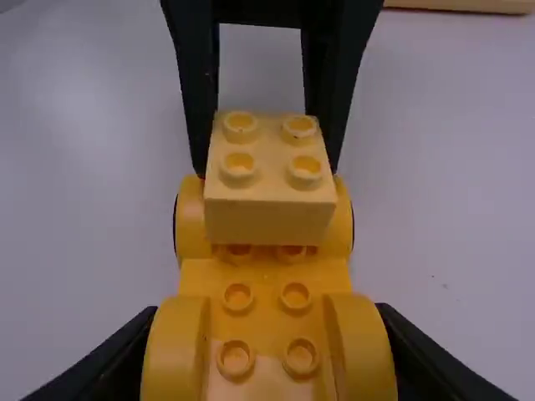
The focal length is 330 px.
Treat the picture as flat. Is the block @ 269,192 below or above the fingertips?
above
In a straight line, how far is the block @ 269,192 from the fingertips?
about 1.6 inches
